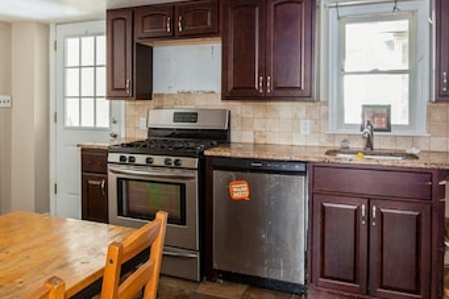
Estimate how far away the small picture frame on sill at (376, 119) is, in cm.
304.7
